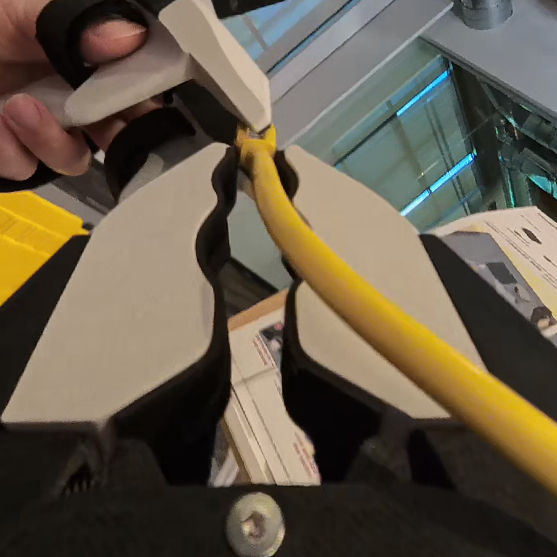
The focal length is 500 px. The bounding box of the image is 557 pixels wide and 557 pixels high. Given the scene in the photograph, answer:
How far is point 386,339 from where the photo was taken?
0.07 meters

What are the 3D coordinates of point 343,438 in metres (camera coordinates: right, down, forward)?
(0.009, 0.021, 0.077)

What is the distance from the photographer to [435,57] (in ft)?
11.67

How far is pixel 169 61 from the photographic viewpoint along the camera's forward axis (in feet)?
0.48

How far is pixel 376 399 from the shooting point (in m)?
0.07

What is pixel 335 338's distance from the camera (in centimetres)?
7.9

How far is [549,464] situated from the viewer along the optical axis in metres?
0.06

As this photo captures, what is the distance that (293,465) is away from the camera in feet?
1.40

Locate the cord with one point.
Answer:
(439, 356)

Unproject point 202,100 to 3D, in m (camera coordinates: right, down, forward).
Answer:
(-0.032, -0.074, 0.194)

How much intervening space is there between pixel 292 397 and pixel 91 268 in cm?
4.1

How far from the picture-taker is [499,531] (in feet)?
0.19
